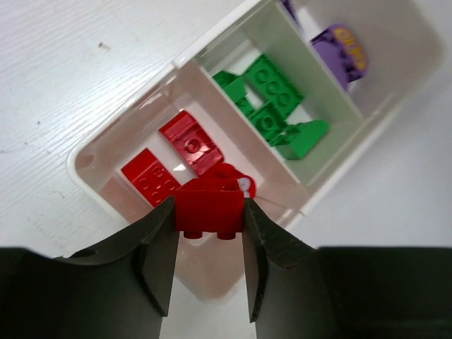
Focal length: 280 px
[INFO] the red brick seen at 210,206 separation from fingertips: 0.8 in
